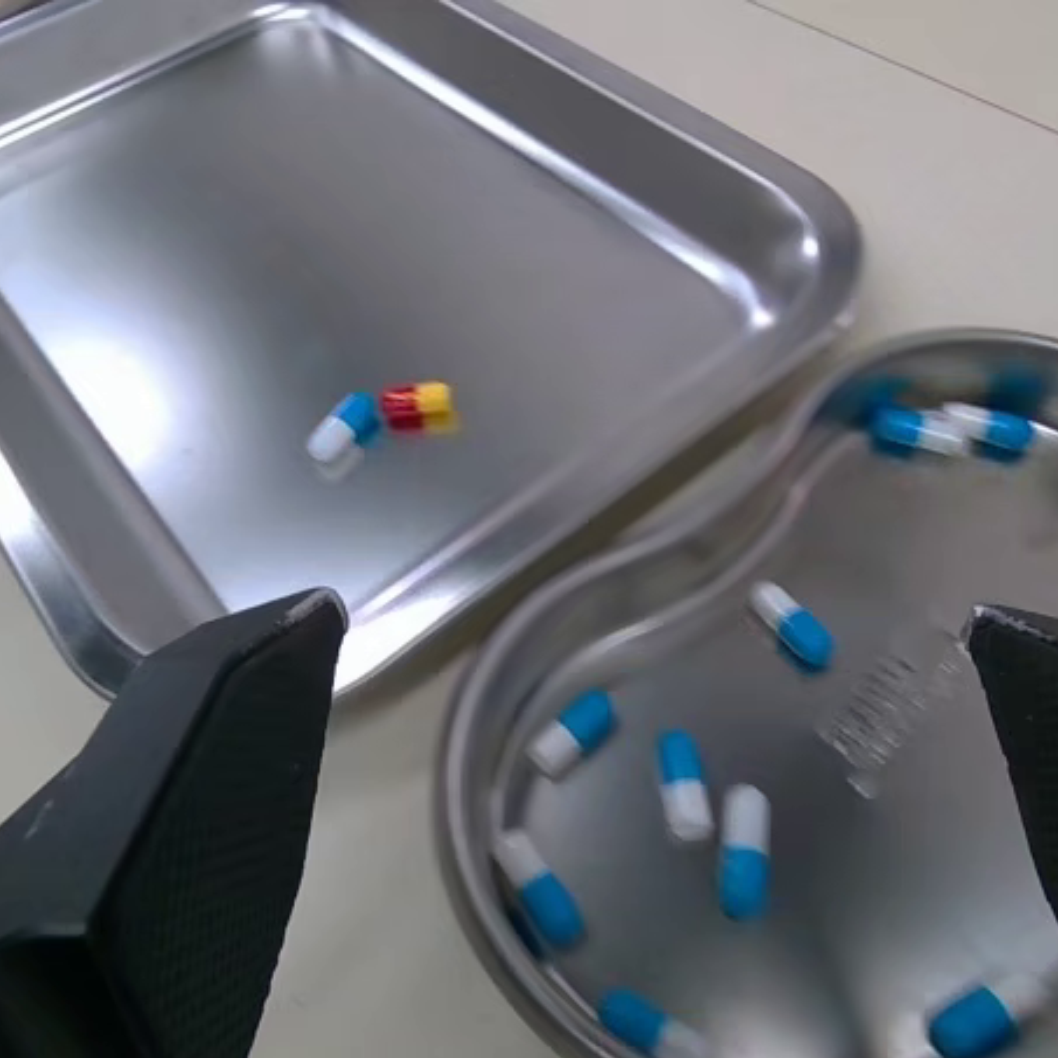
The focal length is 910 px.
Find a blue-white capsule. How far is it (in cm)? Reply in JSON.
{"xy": [580, 729], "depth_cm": 18.1}
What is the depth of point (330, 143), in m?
0.325
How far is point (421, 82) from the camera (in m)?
0.335
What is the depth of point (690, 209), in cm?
26.7
